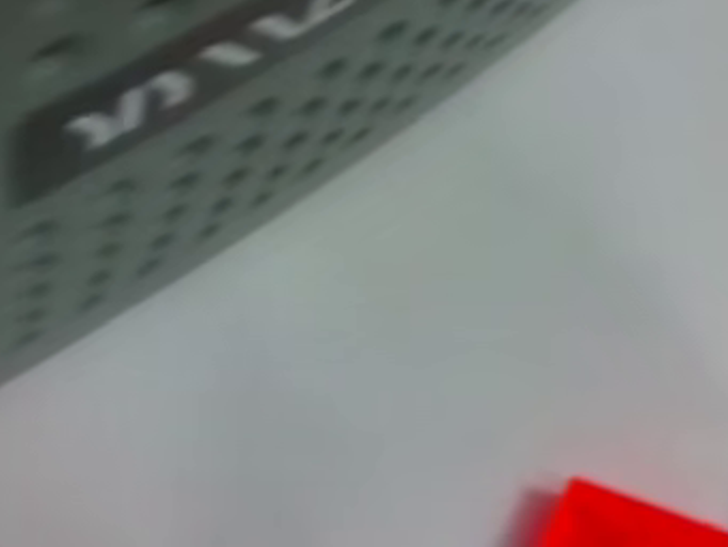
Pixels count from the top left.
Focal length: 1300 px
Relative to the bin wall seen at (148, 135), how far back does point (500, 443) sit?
About 10.0 cm.

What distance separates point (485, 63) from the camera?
About 25.1 cm.

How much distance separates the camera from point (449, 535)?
Its depth is about 23.5 cm.

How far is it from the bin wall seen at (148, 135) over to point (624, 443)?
roughly 13.8 cm

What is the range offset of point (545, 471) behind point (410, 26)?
6.9 cm behind.

